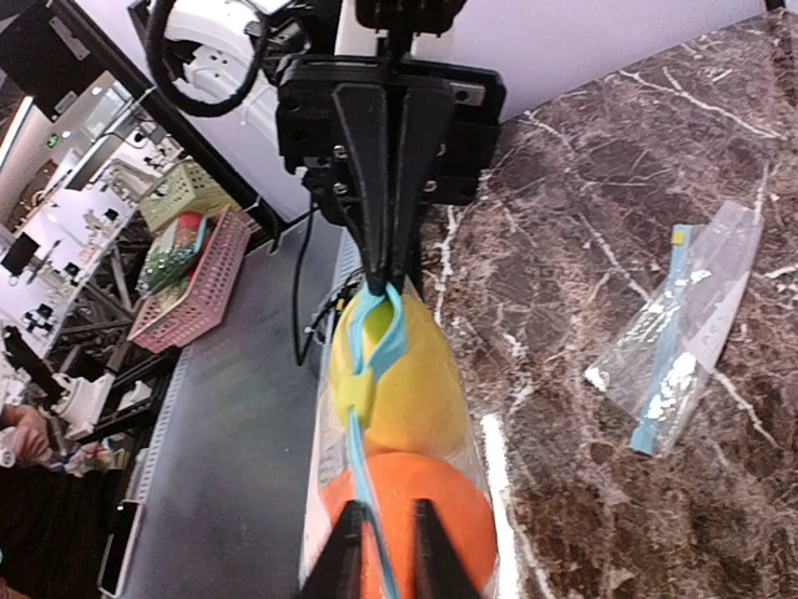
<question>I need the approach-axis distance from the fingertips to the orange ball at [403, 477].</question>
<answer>Something like 14 mm.</answer>
